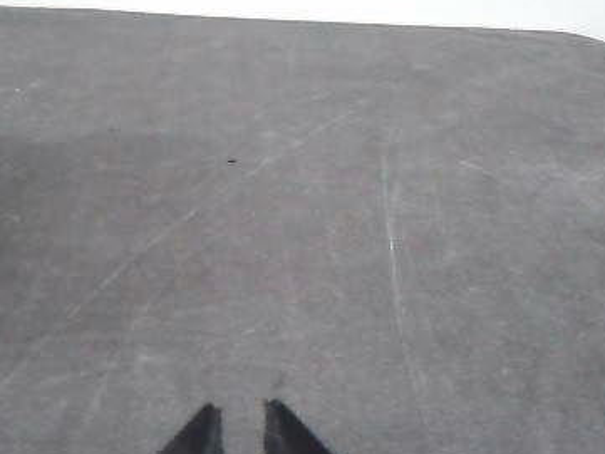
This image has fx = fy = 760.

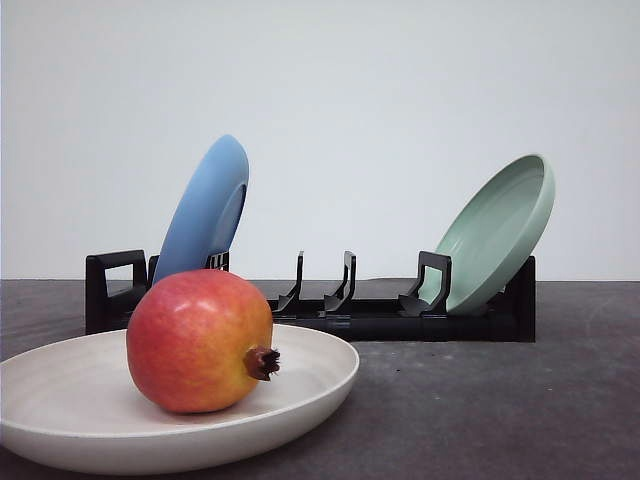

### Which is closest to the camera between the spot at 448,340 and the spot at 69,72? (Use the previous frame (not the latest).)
the spot at 448,340

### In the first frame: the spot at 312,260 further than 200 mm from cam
yes

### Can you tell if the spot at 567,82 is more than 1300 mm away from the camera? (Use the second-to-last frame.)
no

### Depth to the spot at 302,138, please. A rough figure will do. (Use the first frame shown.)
492 mm

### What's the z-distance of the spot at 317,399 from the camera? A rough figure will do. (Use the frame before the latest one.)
292 mm

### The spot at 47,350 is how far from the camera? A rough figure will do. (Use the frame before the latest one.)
297 mm

